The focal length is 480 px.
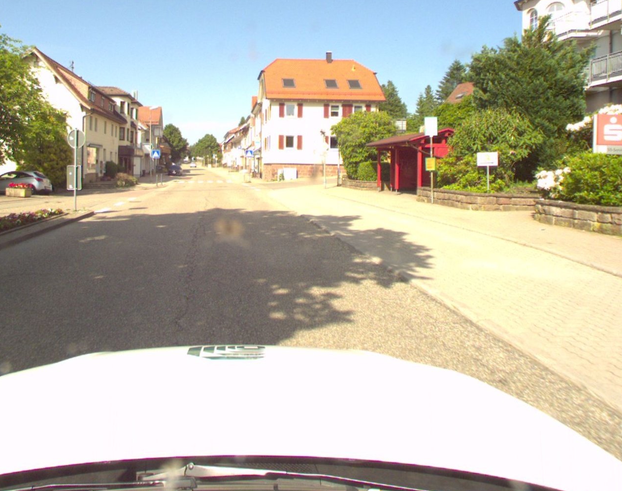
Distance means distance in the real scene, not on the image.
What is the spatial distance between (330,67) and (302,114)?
23.4 feet

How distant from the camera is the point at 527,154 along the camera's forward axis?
17.6m

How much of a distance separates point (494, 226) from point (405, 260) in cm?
512

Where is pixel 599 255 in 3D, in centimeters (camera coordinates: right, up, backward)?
(459, -7, -905)

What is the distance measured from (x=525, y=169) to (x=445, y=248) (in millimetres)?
11811

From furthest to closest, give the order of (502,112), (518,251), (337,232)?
(502,112), (337,232), (518,251)

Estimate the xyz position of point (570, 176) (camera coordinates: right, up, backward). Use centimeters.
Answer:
(590, 169, -1245)

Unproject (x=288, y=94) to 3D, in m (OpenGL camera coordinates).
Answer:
(-2.12, 13.36, -41.88)

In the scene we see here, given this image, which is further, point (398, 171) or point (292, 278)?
point (398, 171)

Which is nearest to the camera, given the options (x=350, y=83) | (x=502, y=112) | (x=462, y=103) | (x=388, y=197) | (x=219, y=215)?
(x=219, y=215)

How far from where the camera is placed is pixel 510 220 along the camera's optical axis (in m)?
13.8

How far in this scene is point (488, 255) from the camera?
8.91 metres

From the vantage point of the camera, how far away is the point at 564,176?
1278 cm

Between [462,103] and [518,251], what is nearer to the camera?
[518,251]

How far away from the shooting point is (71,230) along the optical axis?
10.8m

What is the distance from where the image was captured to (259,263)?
7.64 meters

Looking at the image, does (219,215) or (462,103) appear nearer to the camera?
(219,215)

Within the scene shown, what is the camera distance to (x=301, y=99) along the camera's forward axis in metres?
41.9

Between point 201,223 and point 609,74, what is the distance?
2200cm

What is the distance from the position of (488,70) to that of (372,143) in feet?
23.3

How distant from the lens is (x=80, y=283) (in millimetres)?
6044

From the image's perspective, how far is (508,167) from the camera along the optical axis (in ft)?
55.5

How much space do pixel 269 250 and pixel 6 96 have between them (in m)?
24.4
